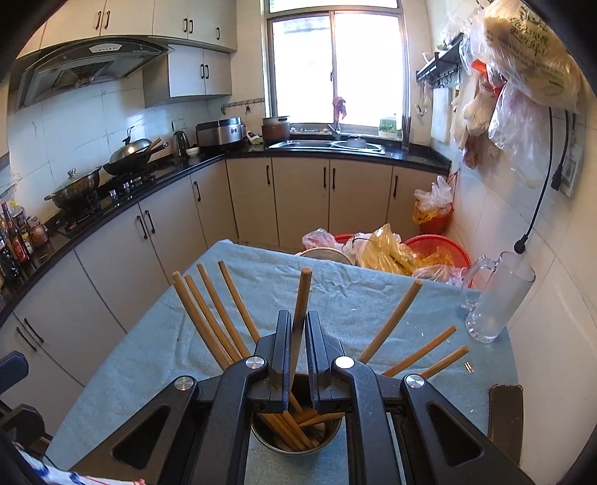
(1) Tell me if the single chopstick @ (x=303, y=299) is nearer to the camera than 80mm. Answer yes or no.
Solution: No.
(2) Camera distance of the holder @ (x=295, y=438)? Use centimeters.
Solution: 17.2
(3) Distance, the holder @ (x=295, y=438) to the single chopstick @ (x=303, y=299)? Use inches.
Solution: 6.7
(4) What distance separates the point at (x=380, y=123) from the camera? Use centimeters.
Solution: 145.6
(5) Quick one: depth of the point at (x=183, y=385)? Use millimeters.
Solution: 62
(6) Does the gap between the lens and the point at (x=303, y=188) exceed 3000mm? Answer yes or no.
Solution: No.
